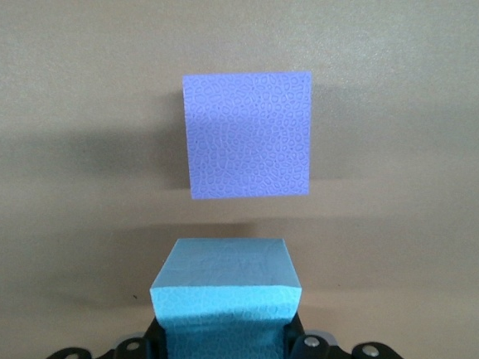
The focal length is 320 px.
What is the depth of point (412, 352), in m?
0.267
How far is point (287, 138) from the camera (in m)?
0.146
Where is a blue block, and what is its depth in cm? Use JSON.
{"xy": [225, 294], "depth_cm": 12.2}
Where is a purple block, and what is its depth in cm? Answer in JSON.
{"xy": [247, 119], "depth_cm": 14.3}
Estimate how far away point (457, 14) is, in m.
0.192
